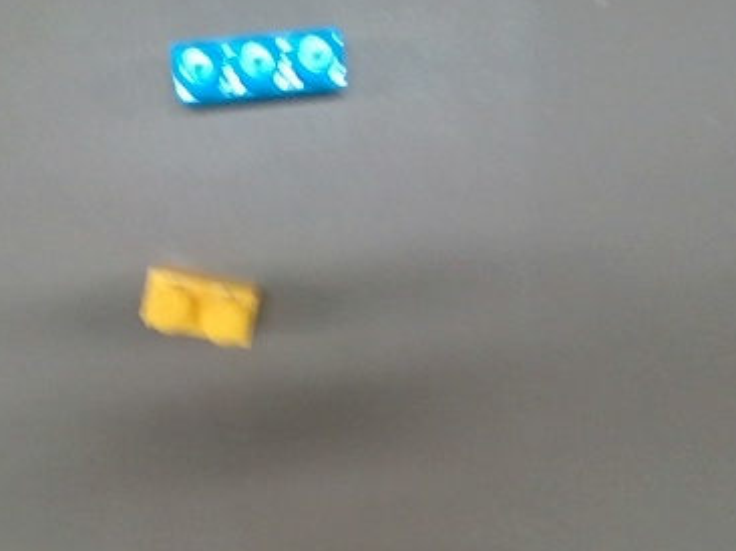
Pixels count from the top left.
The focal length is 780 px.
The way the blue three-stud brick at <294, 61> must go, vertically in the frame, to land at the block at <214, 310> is down.
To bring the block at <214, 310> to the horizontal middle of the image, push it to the right.
